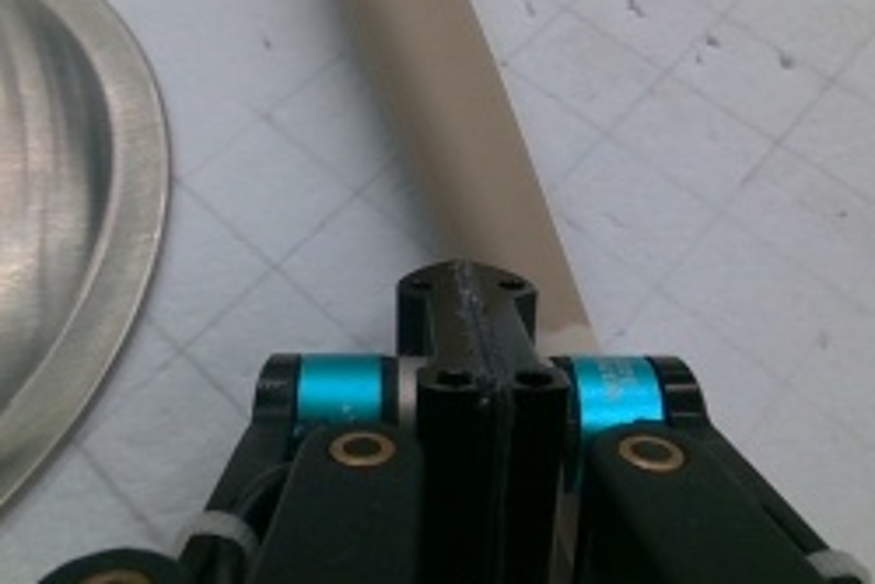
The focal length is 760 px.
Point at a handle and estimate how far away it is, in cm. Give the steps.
Location: (418, 33)
Endpoints: (399, 136), (505, 91)
Size in the image = √((505 − 399)² + (136 − 91)²) = 115 px
Real size ≈ 1.6 cm
Depth = focal length × real size / size in the image = 760 × 1.6 / 115 = 10.6 cm
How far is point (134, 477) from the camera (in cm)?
10.7
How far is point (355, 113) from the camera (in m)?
0.14
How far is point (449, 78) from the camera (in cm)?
10.5
